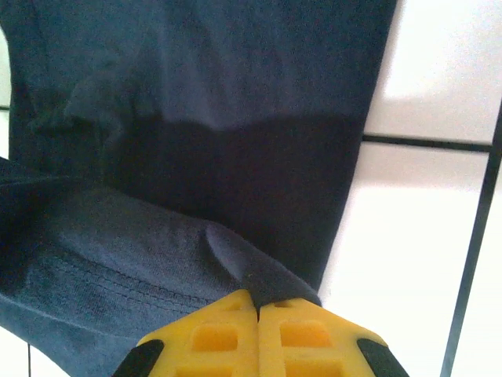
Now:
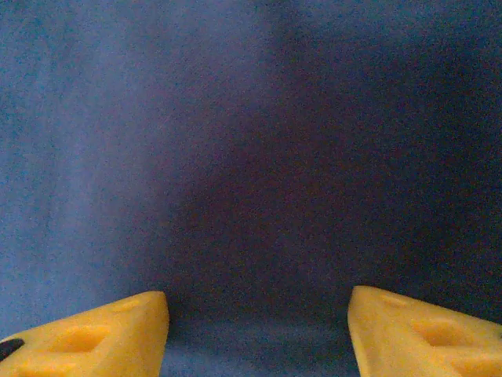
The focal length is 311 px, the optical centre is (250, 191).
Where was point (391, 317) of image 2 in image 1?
on the gripper
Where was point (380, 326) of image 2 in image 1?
on the gripper
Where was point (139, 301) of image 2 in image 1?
on the gripper
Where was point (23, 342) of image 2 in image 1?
on the gripper
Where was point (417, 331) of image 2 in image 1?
on the gripper
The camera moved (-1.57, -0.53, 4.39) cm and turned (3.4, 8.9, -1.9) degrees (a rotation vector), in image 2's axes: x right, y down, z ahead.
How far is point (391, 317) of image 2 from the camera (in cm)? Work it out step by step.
Match in image 1: it moves with the camera, so can't triangulate
Depth ≈ 6.9 cm
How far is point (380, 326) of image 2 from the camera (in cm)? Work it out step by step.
Match in image 1: it moves with the camera, so can't triangulate
Depth ≈ 7.1 cm
